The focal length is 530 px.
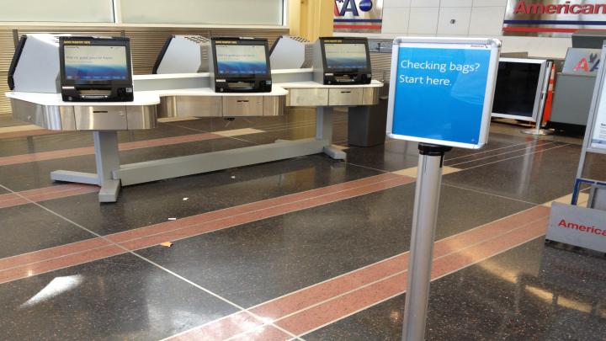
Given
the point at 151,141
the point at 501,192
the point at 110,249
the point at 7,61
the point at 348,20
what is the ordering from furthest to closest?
the point at 348,20 > the point at 7,61 > the point at 151,141 > the point at 501,192 > the point at 110,249

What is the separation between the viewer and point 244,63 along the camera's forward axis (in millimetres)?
5188

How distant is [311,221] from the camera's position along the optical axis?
4.23 meters

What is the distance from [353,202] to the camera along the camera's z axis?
4707 millimetres

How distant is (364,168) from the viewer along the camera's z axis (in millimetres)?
5902

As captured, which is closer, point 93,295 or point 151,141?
point 93,295

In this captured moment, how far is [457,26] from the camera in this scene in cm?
1135

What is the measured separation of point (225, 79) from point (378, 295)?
2855 mm

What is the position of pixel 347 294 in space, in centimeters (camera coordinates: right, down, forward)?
(25, 71, 305)

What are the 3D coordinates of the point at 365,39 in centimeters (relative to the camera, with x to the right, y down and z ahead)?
(72, -150, 612)

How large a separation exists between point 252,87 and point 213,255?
7.01 feet

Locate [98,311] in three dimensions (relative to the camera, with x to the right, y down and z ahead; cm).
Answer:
(-107, 74, 280)

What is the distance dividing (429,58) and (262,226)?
251 cm

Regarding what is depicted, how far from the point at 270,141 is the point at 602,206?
4275mm

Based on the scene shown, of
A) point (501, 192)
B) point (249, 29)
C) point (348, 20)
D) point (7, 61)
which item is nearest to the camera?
point (501, 192)

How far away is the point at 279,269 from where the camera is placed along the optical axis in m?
3.36

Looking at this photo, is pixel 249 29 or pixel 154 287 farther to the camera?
pixel 249 29

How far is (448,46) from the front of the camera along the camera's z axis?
1.76 metres

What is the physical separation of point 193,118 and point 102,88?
455 centimetres

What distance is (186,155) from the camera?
245 inches

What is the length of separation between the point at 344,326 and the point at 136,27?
783cm

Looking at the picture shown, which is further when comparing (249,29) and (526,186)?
(249,29)

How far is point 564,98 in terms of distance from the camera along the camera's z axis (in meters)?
7.96
